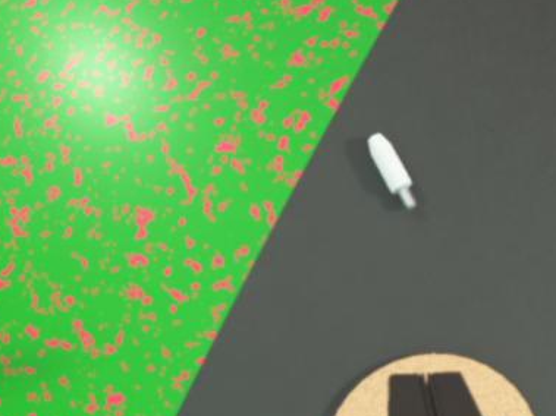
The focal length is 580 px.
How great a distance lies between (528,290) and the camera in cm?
25.6

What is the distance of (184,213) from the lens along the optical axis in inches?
11.85

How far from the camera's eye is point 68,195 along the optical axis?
0.318m

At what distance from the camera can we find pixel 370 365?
262 mm

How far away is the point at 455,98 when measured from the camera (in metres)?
0.289

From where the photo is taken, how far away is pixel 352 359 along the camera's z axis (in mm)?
264

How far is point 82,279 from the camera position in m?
0.303
